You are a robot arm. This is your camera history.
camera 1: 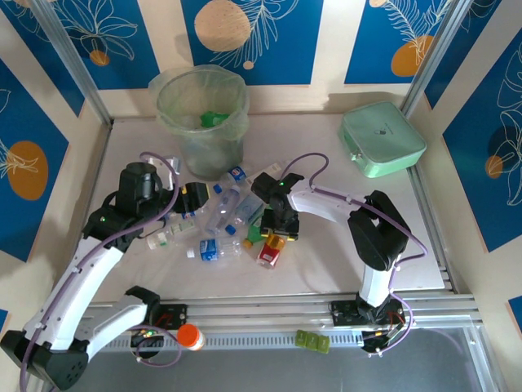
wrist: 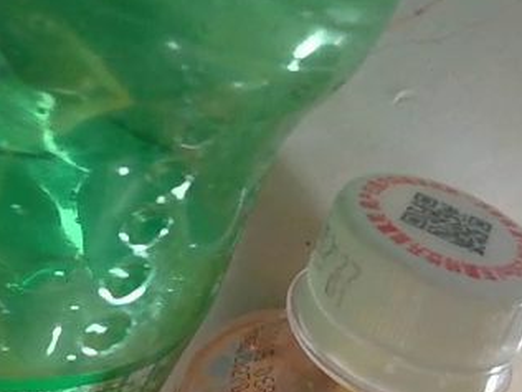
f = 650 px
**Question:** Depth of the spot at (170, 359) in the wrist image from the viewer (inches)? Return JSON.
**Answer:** {"result_in": 4}

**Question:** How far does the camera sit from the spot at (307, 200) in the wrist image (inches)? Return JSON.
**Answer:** {"result_in": 4}

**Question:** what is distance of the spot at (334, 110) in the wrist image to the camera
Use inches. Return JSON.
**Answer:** {"result_in": 4}

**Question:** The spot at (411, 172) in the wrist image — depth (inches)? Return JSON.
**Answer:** {"result_in": 4}

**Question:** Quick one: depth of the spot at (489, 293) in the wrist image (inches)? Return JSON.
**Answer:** {"result_in": 3}

